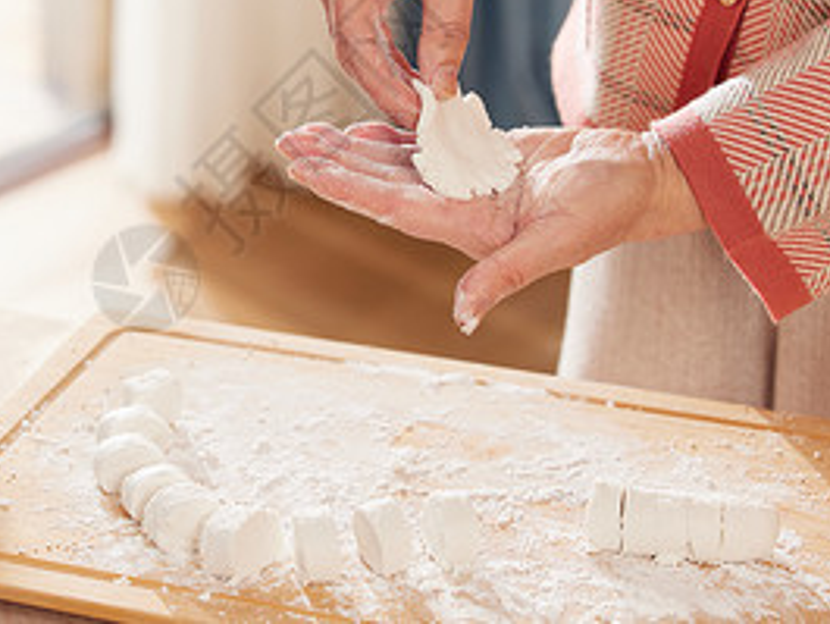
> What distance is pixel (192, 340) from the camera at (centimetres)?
approx. 134.4 cm
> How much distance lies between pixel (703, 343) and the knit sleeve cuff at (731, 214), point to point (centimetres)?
approx. 20.4 cm
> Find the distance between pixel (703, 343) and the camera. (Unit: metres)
approx. 1.406 m
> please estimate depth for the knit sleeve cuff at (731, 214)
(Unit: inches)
approx. 47.9 in
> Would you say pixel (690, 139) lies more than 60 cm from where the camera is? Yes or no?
yes
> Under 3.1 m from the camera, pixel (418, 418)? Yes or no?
yes
